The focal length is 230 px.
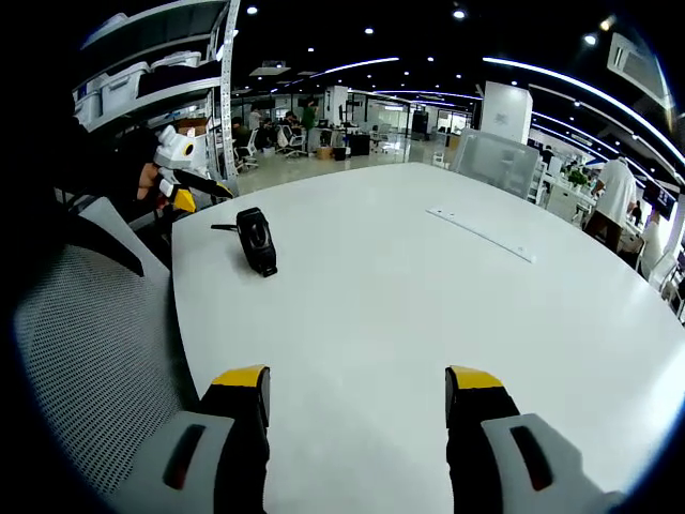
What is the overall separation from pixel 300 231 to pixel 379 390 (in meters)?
0.341

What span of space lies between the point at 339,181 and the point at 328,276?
50.8 cm

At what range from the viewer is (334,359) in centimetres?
22.8

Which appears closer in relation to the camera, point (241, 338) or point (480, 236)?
point (241, 338)

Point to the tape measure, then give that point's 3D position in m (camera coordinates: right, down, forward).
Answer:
(255, 241), at (-0.145, -0.033, 0.324)

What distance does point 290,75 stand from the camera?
4491 mm

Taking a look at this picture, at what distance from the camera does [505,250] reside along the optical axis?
0.424 meters

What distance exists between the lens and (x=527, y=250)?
430 millimetres

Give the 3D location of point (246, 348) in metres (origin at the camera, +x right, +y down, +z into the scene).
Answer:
(-0.120, 0.098, 0.230)

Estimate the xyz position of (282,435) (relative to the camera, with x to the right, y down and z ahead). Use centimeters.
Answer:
(-6.2, 15.5, 15.5)

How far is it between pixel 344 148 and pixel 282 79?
322.0 cm

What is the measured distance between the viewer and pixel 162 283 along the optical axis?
0.301 metres

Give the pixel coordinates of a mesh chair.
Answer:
(97, 322)

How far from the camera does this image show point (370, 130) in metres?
5.218

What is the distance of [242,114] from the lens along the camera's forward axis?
4.698 meters

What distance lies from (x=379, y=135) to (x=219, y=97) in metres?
5.185

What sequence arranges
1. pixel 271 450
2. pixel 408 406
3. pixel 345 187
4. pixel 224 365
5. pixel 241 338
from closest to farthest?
pixel 271 450 → pixel 408 406 → pixel 224 365 → pixel 241 338 → pixel 345 187

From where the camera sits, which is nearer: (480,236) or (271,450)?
(271,450)

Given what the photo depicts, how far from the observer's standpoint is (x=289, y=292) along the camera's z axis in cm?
30.8
